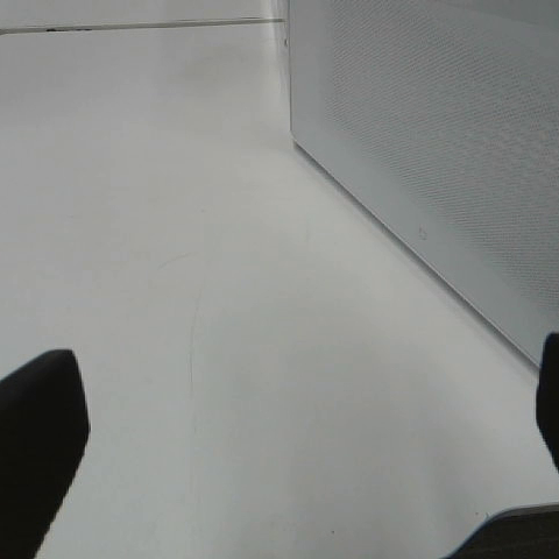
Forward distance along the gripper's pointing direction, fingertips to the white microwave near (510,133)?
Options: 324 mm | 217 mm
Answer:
217 mm
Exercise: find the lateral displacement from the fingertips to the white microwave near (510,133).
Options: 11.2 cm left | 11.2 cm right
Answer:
11.2 cm right
